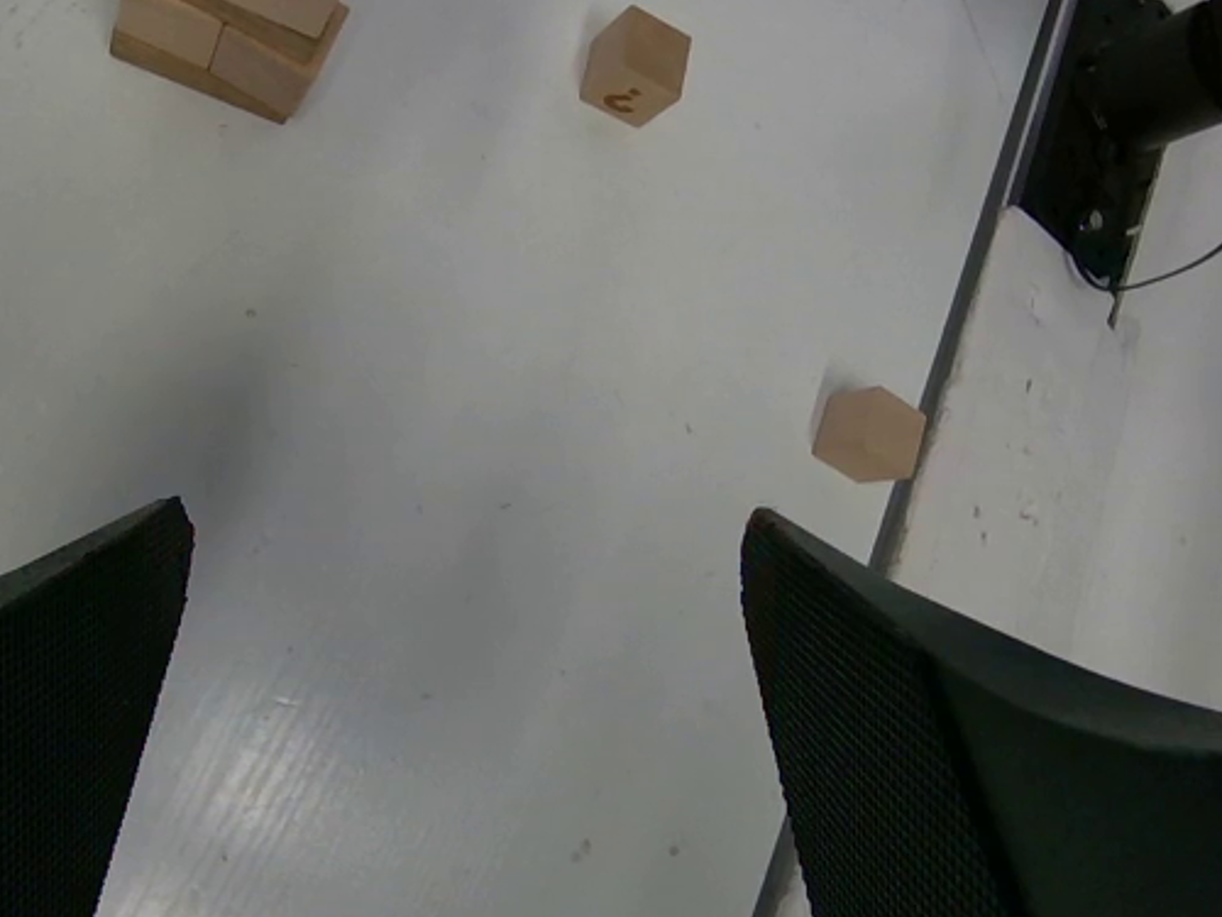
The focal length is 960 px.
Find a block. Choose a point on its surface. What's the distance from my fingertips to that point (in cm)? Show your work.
Where the fingertips would meet: pixel (459, 526), depth ≈ 14.9 cm
Block: pixel (634, 77), depth ≈ 36.6 cm
Forward = object depth − fingertip depth = 36.6 − 14.9 = 21.7 cm
Right of the fingertips ≈ 5.8 cm
Down from the fingertips ≈ -14.6 cm
Distance = √(forward² + right² + down²) = √(21.7² + 5.8² + (-14.6)²) = 26.8 cm
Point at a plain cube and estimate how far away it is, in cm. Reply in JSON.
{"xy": [155, 20], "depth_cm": 28.5}
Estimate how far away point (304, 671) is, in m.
0.310
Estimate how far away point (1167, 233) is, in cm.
57.5
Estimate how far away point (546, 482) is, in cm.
35.8
